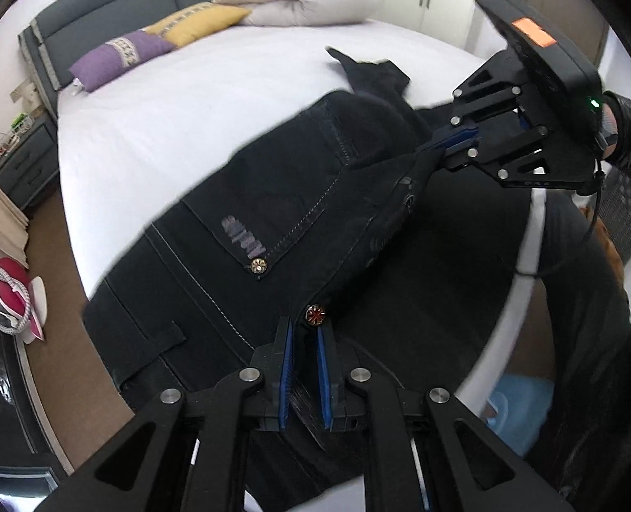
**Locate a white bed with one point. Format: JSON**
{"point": [153, 115]}

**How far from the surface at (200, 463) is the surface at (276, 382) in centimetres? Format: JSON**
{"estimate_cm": 4.0}

